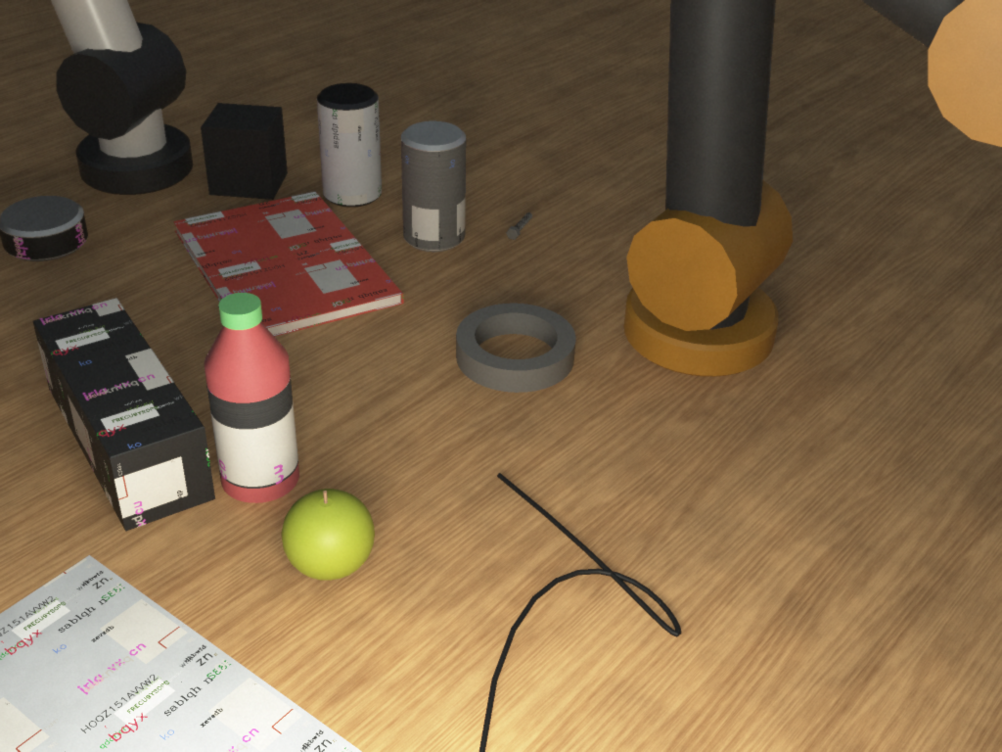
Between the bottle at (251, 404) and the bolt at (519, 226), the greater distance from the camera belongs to the bolt.
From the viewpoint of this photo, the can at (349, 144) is 130cm away.
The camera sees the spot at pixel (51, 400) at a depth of 105cm.
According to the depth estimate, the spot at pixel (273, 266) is 121cm from the camera.
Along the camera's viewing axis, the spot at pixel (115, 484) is 89cm out.
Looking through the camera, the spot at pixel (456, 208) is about 125cm away.
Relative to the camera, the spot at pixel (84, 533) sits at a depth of 92cm.
